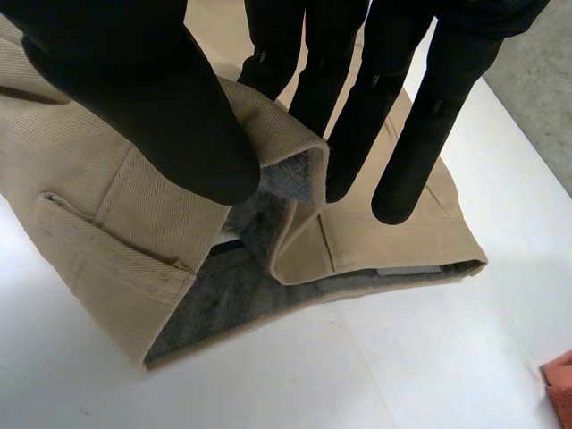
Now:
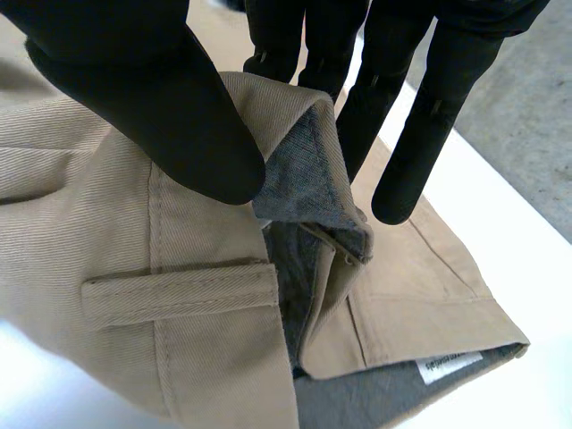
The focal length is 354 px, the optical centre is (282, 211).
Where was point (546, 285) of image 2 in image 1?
[525, 220]
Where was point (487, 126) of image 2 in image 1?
[506, 61]
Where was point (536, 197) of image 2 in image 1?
[541, 141]
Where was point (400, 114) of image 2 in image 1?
hidden
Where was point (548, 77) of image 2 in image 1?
out of view
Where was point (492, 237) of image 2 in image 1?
[482, 169]
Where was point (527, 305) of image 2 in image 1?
[500, 232]
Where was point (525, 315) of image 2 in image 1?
[495, 240]
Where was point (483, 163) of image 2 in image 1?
[494, 100]
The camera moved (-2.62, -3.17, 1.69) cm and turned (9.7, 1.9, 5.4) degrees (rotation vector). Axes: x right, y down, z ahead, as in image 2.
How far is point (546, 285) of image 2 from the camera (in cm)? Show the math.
Same point in image 1: (525, 220)
Lens distortion: small
With the camera's turn undone = (525, 220) rotated by (-9.7, -1.9, -5.4) degrees = (514, 257)
Parallax in x = 514 − 546 = -32 px
Pixels from centre = 514 − 282 = 232 px
Depth = (focal length × move right − pixels from centre × move ahead) ÷ parallax = (354 × (-2.62) − 232 × 1.69) ÷ (-32) = (-927.48 − 392.08) ÷ (-32) = -1319.56 ÷ (-32) = 41.2 cm
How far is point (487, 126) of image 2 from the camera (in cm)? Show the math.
Same point in image 1: (506, 61)
Lens distortion: small
With the camera's turn undone = (506, 61) rotated by (-9.7, -1.9, -5.4) degrees = (467, 112)
Parallax in x = 467 − 487 = -20 px
Pixels from centre = 467 − 282 = 185 px
Depth = (focal length × move right − pixels from centre × move ahead) ÷ parallax = (354 × (-2.62) − 185 × 1.69) ÷ (-20) = (-927.48 − 312.65) ÷ (-20) = -1240.13 ÷ (-20) = 62.0 cm
